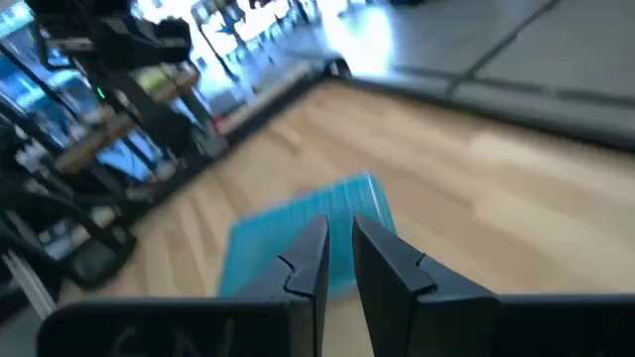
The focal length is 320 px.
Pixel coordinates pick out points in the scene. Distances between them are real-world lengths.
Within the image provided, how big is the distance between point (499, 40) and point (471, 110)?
1.983 m

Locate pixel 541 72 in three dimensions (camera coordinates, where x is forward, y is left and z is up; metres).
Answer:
(1.736, -1.224, 0.574)

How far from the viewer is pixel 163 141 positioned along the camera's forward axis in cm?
67.2

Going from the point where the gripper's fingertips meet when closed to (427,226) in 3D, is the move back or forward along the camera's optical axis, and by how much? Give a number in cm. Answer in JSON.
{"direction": "forward", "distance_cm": 27.0}

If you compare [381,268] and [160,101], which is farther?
[160,101]

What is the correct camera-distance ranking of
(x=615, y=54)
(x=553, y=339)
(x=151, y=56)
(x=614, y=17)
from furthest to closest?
(x=614, y=17), (x=615, y=54), (x=151, y=56), (x=553, y=339)

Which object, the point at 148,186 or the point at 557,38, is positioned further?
the point at 557,38

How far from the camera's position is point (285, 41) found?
13.457 feet

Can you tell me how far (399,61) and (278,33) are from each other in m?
2.303

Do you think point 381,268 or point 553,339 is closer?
point 553,339

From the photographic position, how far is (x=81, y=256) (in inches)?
25.88

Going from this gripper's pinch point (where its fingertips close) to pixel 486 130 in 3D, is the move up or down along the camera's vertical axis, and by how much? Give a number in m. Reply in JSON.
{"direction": "up", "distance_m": 0.086}

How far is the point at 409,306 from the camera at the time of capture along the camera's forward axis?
62mm

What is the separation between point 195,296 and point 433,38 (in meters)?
2.571

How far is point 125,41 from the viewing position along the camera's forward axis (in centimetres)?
40.3

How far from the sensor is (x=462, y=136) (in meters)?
0.458

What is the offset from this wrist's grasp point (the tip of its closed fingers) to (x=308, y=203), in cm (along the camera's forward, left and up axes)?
(32.0, 2.1, -1.5)

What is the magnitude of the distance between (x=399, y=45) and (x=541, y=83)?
4.021 ft

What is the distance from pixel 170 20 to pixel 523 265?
0.530 m

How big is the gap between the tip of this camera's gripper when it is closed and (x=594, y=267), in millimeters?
289

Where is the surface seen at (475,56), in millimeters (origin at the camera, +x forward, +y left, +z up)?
(2027, -1010, 775)

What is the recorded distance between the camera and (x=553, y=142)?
1.263 feet

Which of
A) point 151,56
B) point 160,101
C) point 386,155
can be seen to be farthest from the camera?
point 160,101

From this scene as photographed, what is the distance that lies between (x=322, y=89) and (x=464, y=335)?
2.525 ft

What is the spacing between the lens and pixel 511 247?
31.8 centimetres

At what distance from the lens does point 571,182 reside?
339 mm

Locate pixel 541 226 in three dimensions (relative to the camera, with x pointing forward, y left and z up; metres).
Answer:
(0.319, -0.225, -0.048)
